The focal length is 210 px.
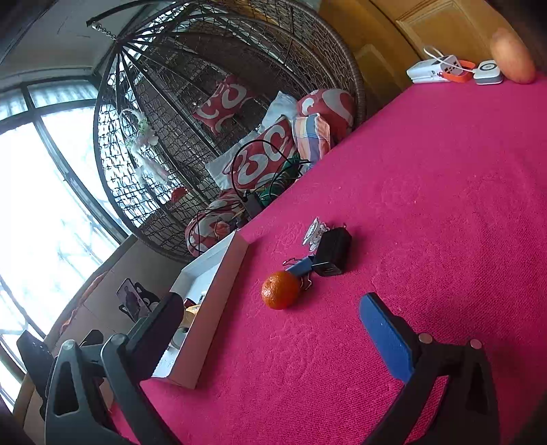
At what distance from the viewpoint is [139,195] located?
2.578 feet

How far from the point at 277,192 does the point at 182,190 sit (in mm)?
434

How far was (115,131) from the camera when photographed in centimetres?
66.9

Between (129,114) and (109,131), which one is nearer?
(109,131)

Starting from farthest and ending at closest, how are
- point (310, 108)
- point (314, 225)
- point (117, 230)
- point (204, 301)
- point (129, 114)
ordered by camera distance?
1. point (117, 230)
2. point (129, 114)
3. point (310, 108)
4. point (204, 301)
5. point (314, 225)

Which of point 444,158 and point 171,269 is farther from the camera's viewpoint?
point 171,269

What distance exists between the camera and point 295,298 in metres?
0.198

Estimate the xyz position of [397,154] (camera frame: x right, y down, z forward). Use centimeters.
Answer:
(16.9, -10.2, 23.3)

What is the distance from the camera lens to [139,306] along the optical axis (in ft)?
1.586

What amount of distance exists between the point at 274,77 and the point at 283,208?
798 mm

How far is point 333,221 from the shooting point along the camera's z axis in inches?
10.09

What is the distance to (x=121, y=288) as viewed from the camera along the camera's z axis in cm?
50.2

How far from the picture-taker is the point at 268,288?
202 mm

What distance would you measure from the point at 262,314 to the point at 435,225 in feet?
0.654

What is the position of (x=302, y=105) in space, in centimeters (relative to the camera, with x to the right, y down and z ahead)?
(8.8, -35.0, 50.9)

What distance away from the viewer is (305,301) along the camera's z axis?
19.5 centimetres

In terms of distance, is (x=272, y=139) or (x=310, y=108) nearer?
(x=310, y=108)

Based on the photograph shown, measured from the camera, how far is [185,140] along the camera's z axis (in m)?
0.996

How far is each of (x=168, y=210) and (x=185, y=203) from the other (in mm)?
108

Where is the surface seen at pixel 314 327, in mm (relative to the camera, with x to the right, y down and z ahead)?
(37, 82, 163)

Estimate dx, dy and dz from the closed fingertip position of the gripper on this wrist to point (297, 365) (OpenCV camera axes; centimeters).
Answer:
(2.0, 7.2, 1.5)

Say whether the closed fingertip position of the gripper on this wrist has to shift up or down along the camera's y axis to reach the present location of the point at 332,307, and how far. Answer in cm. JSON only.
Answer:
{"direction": "down", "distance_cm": 2.8}

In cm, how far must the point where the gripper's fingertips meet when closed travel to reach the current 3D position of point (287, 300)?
7.3

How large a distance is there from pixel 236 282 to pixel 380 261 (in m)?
0.249

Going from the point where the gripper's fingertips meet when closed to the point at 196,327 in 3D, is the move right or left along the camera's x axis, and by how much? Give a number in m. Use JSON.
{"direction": "left", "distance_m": 0.103}

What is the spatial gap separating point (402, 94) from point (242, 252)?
0.520m

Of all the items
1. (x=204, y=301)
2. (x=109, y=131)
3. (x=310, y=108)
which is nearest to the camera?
(x=204, y=301)
